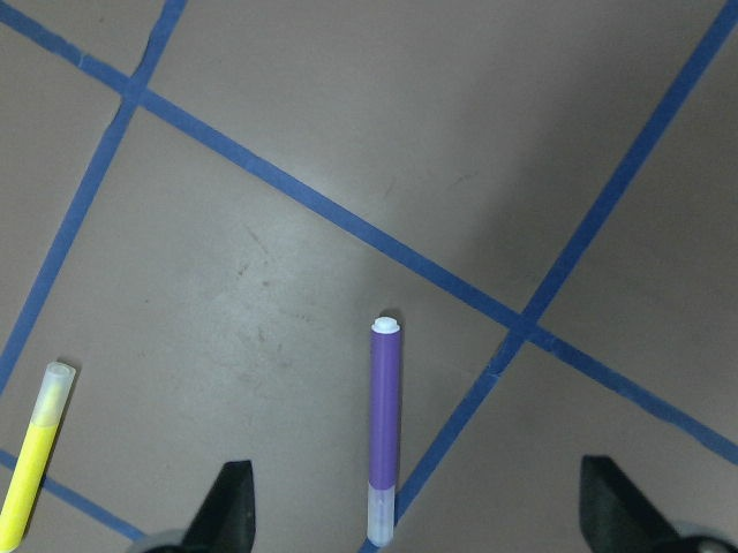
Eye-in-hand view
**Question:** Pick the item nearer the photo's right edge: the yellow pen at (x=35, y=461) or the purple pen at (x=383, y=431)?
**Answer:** The purple pen.

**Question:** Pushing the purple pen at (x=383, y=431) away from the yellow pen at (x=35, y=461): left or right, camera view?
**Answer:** Right.

